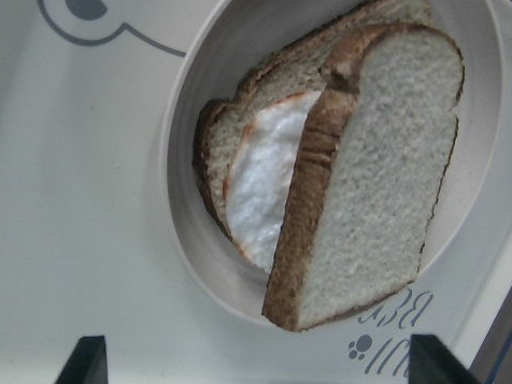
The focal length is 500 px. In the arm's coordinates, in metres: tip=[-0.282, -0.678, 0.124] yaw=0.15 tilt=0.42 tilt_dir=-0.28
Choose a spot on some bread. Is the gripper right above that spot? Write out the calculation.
Bread: at (378, 138)
Going straight down, the gripper lands at: (175, 246)
Error right in the picture ≈ 0.077 m
Error up in the picture ≈ 0.053 m
Picture right, in the arm's axes = (cos(yaw), sin(yaw)) = (cos(0.15), sin(0.15)) = (0.989, 0.149)
Picture up, in the arm's axes = (-sin(yaw), cos(yaw)) = (-0.149, 0.989)
Move = error right * picture right + error up * picture up = 0.077 * (0.989, 0.149) + 0.053 * (-0.149, 0.989) = (0.068, 0.064) m
Goal = tip + move = (-0.282, -0.678) + (0.068, 0.064) = (-0.214, -0.614) m
Distance to move = sqrt(0.068^2 + 0.064^2) = 0.093 m
Lined up (within 0.02 m)? 0.093 >= 0.02, so no
